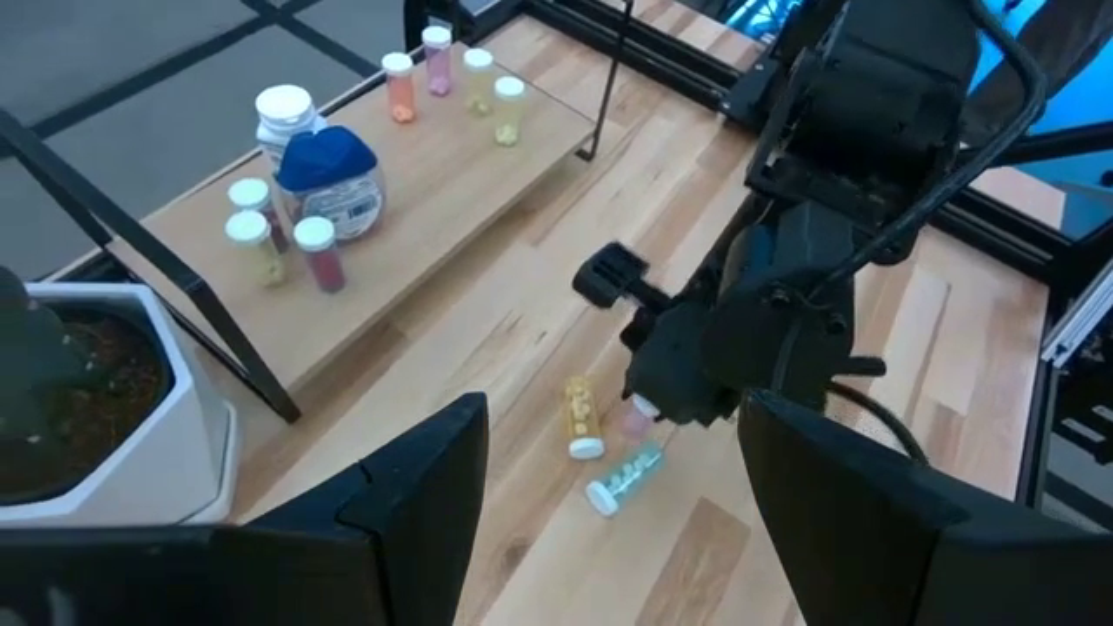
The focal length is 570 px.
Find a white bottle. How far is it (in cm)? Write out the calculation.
Pixel: (284, 106)
Endpoints: (257, 140), (308, 96)
Size in the image = sqrt((308 - 257)^2 + (140 - 96)^2) = 67 px
True size ≈ 5.4 cm
Distance = focal length * true size / size in the image = 570 * 5.4 / 67 = 45.9 cm
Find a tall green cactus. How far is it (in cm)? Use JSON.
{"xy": [44, 359], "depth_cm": 25.7}
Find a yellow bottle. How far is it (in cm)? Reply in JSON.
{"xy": [585, 446], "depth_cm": 42.8}
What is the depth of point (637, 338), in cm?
37.4
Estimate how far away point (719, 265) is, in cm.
31.9
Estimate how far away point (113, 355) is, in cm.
31.3
